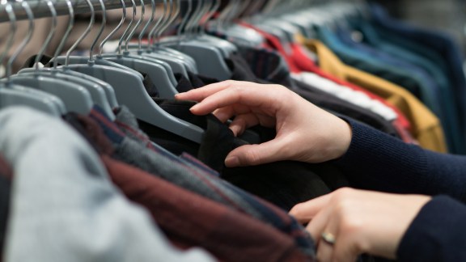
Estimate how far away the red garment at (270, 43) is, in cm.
98.0
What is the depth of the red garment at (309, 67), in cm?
94.6
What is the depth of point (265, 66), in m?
0.819
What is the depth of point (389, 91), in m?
0.986
